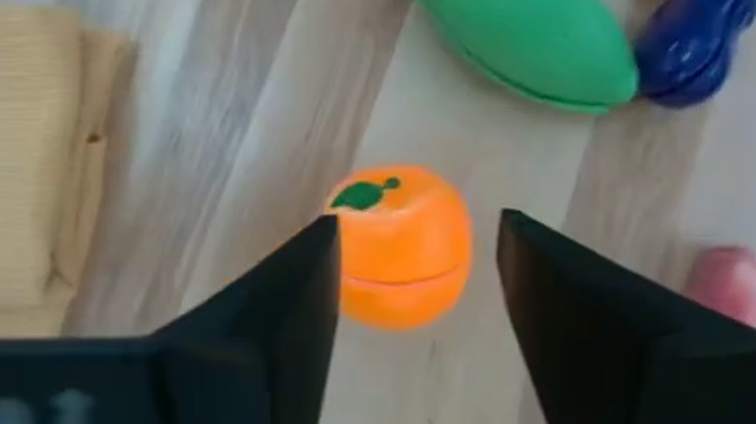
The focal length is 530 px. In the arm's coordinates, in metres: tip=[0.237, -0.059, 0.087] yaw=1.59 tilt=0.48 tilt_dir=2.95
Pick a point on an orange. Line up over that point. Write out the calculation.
Orange: at (400, 245)
Where the gripper would land: (384, 226)
Offset right in the picture ≈ 0.005 m
Offset up in the picture ≈ -0.006 m
Picture right, in the arm's axes = (cos(yaw), sin(yaw)) = (cos(1.59), sin(1.59)) = (-0.019, 1.000)
Picture up, in the arm's axes = (-sin(yaw), cos(yaw)) = (-1.000, -0.019)
Move = offset right * picture right + offset up * picture up = 0.005 * (-0.019, 1.000) + (-0.006) * (-1.000, -0.019) = (0.006, 0.005) m
Target = tip + move = (0.237, -0.059) + (0.006, 0.005) = (0.243, -0.054) m
Length of the move = sqrt(0.006^2 + 0.005^2) = 0.008 m
Already lined up (within 0.02 m)? 0.008 < 0.02, so yes
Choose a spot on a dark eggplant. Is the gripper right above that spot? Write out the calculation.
Dark eggplant: at (700, 5)
Where the gripper would land: (384, 226)
Offset right in the picture ≈ 0.122 m
Offset up in the picture ≈ 0.080 m
Picture right, in the arm's axes = (cos(yaw), sin(yaw)) = (cos(1.59), sin(1.59)) = (-0.019, 1.000)
Picture up, in the arm's axes = (-sin(yaw), cos(yaw)) = (-1.000, -0.019)
Move = offset right * picture right + offset up * picture up = 0.122 * (-0.019, 1.000) + 0.080 * (-1.000, -0.019) = (-0.082, 0.120) m
Target = tip + move = (0.237, -0.059) + (-0.082, 0.120) = (0.155, 0.061) m
Length of the move = sqrt((-0.082)^2 + 0.120^2) = 0.145 m
Lined up (within 0.02 m)? 0.145 >= 0.02, so no
